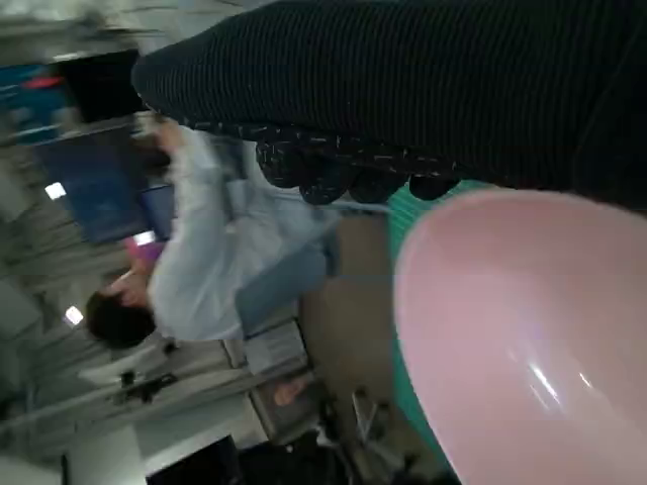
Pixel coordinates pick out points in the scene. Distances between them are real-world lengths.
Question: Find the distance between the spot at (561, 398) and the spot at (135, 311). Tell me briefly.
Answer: roughly 1.31 metres

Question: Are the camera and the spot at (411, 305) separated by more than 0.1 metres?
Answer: yes

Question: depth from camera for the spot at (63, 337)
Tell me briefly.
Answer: Estimated at 4.28 metres.

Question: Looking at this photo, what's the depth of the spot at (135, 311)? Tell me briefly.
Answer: I'd estimate 1.31 metres.

